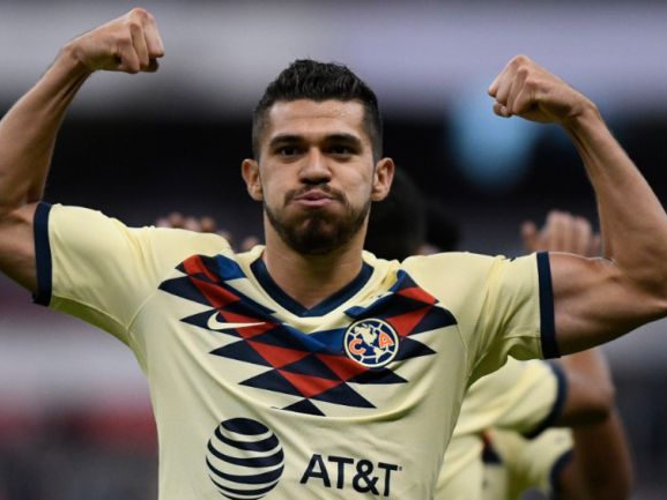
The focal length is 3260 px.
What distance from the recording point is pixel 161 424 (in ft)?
27.2

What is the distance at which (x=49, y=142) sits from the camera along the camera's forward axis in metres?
8.33

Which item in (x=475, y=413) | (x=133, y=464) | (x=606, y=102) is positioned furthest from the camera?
(x=606, y=102)

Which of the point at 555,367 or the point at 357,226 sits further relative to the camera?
the point at 555,367

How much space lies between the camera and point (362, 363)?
8.27m

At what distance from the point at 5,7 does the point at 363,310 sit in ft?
90.0

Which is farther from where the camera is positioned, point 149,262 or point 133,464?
point 133,464

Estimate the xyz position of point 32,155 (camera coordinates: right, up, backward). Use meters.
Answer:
(-0.76, 0.24, -8.26)

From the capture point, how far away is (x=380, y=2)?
116 ft

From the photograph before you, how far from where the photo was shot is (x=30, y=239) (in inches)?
325

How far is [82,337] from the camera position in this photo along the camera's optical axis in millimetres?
33217

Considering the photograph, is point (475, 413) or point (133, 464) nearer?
point (475, 413)

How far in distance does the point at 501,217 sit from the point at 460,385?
29.6m

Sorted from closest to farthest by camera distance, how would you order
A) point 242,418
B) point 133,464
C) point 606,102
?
point 242,418 → point 133,464 → point 606,102

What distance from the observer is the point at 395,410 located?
8.19 meters

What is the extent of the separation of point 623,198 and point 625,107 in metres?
28.8

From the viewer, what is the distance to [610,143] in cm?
830

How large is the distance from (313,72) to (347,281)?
0.56 m

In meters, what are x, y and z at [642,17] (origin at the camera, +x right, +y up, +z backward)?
(3.34, 2.51, -35.31)

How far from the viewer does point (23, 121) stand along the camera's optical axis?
8.23 metres

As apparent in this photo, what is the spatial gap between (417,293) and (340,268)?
0.87 ft

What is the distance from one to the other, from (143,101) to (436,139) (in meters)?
3.94

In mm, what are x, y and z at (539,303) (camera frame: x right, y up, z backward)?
(524, -135, -8313)
